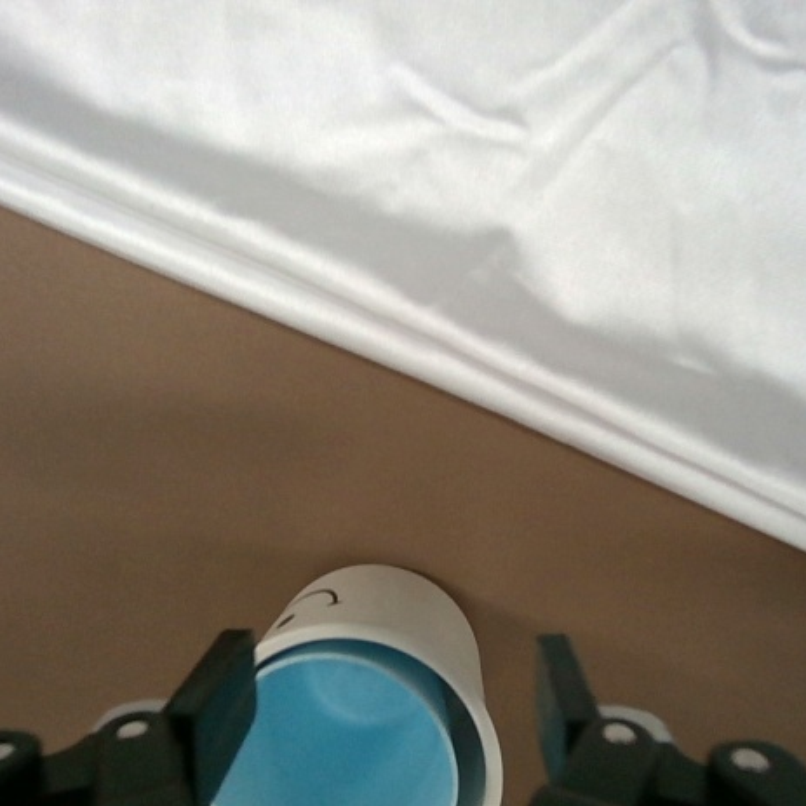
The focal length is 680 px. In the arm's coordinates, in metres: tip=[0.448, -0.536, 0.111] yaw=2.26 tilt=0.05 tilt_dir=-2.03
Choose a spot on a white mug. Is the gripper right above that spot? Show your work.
White mug: at (397, 624)
Spot straight below the gripper: (405, 626)
Error right in the picture ≈ -0.003 m
Error up in the picture ≈ 0.000 m
Picture right, in the arm's axes = (cos(yaw), sin(yaw)) = (cos(2.26), sin(2.26)) = (-0.636, 0.772)
Picture up, in the arm's axes = (-sin(yaw), cos(yaw)) = (-0.772, -0.636)
Move = error right * picture right + error up * picture up = -0.003 * (-0.636, 0.772) + 0.000 * (-0.772, -0.636) = (0.002, -0.002) m
Goal = tip + move = (0.448, -0.536) + (0.002, -0.002) = (0.450, -0.538) m
Length of the move = sqrt(0.002^2 + (-0.002)^2) = 0.003 m
Lined up (within 0.02 m)? 0.003 < 0.02, so yes
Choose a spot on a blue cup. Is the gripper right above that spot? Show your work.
Blue cup: at (342, 752)
Spot straight below the gripper: (405, 626)
Error right in the picture ≈ -0.021 m
Error up in the picture ≈ -0.043 m
Picture right, in the arm's axes = (cos(yaw), sin(yaw)) = (cos(2.26), sin(2.26)) = (-0.636, 0.772)
Picture up, in the arm's axes = (-sin(yaw), cos(yaw)) = (-0.772, -0.636)
Move = error right * picture right + error up * picture up = -0.021 * (-0.636, 0.772) + (-0.043) * (-0.772, -0.636) = (0.047, 0.011) m
Goal = tip + move = (0.448, -0.536) + (0.047, 0.011) = (0.495, -0.525) m
Length of the move = sqrt(0.047^2 + 0.011^2) = 0.048 m
Lined up (within 0.02 m)? 0.048 >= 0.02, so no
